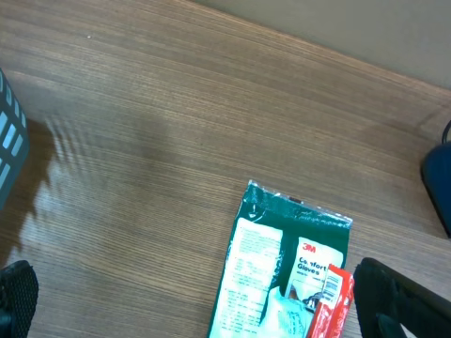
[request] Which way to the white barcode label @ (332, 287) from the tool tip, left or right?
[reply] right
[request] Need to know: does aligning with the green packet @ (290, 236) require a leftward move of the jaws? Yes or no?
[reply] No.
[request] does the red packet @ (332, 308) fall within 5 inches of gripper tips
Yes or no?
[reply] No.
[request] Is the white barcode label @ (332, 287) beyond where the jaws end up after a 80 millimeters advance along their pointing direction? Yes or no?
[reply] Yes.
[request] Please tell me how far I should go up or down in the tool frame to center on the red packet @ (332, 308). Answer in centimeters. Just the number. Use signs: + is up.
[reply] -20.7
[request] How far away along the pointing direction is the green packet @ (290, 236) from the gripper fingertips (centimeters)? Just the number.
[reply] 20.5
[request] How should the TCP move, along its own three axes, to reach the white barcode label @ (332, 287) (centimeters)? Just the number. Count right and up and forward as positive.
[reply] 15.1, -19.2, 17.3
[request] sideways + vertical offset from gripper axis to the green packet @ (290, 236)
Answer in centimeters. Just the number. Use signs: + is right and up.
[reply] 10.7, -14.7
